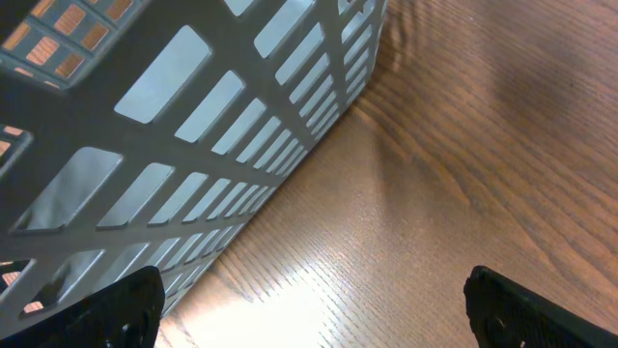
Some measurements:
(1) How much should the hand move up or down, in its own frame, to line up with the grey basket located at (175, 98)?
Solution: Up: 2.1 inches
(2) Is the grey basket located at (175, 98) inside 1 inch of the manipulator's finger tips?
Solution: Nope
